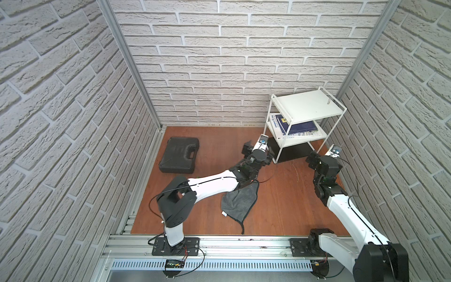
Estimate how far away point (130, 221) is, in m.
0.844
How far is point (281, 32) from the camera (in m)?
0.802
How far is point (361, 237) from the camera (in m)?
0.446
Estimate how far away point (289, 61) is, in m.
0.907
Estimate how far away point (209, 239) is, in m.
0.782
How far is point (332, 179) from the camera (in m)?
0.626
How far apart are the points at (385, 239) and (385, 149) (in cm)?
48.1
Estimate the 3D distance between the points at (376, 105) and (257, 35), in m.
0.648
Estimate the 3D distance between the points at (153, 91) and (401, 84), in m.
1.216
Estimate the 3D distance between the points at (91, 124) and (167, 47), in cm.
50.6
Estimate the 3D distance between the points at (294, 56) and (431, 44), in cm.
47.9
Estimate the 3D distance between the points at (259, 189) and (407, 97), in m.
0.728
